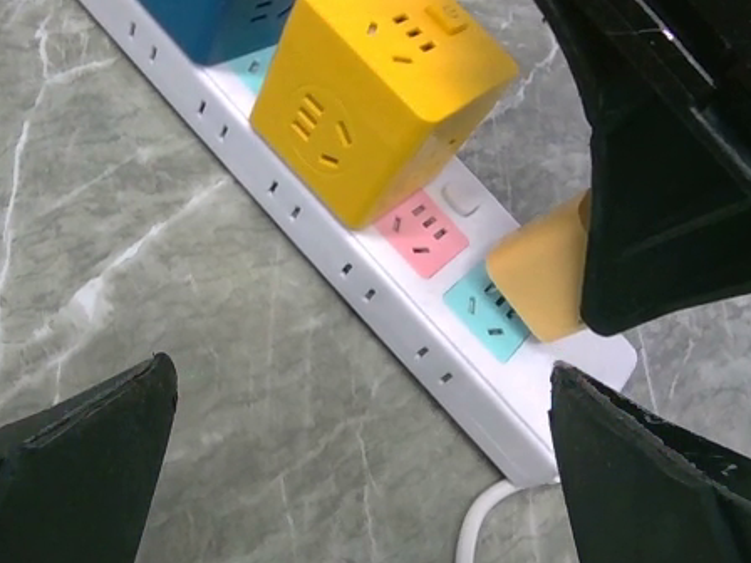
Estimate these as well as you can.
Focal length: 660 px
What depth would a depth sensor at the camera report for the yellow plug at column 535, row 268? Roughly is fine. Answer: The distance from the camera to the yellow plug at column 535, row 268 is 23 cm.
How far away is the white power strip from the hand's fingertips? Roughly is fine. Answer: The straight-line distance between the gripper tips and the white power strip is 10 cm.
Does the ray from the fingers go within 3 cm of the yellow plug at column 535, row 268? Answer: no
Tell the distance of the fingers tips to the yellow adapter cube at column 383, row 77. Roughly is fine. Answer: The separation between the fingertips and the yellow adapter cube at column 383, row 77 measures 9 cm.
